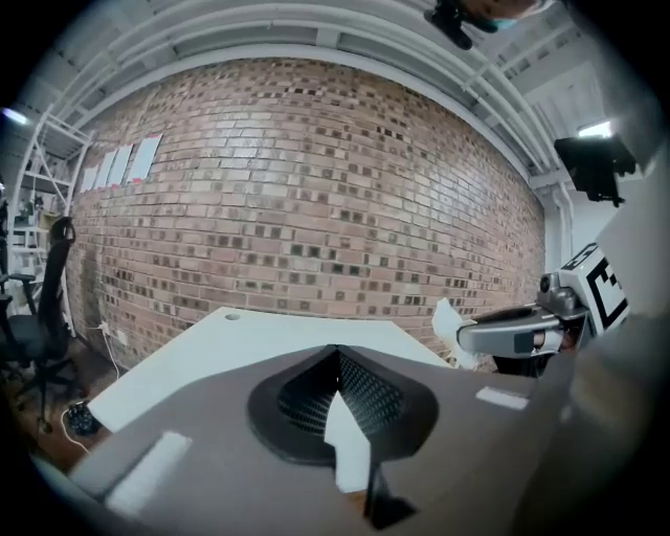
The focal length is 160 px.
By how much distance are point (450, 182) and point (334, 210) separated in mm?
800

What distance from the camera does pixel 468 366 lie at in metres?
0.121

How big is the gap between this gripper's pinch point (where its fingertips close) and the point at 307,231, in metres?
0.600

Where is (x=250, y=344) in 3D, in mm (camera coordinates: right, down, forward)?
(-235, 219, 389)

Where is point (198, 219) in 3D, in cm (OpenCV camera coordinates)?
(-60.9, -21.7, 56.5)

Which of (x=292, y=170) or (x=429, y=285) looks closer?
(x=292, y=170)

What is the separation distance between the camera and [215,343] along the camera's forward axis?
344 mm

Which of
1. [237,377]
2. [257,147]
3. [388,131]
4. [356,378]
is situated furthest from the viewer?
[388,131]

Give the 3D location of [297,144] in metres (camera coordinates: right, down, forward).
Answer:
(-0.170, -0.577, 0.625)

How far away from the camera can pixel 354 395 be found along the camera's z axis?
0.252 feet

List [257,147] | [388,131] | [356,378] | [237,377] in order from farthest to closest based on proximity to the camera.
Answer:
1. [388,131]
2. [257,147]
3. [356,378]
4. [237,377]

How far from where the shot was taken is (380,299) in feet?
2.427

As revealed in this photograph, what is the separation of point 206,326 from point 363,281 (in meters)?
0.643

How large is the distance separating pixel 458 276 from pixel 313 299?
0.878m

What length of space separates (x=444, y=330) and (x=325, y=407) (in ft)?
0.480

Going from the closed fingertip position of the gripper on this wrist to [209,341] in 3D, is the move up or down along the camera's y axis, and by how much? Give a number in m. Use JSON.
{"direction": "down", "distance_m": 0.152}

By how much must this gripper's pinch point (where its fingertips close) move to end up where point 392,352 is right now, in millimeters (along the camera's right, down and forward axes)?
(178, 220, 345)

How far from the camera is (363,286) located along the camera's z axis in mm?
720

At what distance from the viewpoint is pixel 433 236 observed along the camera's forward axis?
0.781 metres

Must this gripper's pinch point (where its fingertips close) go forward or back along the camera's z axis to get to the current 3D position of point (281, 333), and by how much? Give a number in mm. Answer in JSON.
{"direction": "forward", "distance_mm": 380}

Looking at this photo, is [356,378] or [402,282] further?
[402,282]

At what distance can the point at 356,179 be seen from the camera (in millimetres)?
685

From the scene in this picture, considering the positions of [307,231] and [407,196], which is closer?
[307,231]

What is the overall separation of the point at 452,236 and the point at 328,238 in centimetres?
75.2

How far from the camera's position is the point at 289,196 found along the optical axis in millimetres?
636

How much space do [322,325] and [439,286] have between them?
68.6cm

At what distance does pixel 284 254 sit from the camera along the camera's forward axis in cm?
64.8
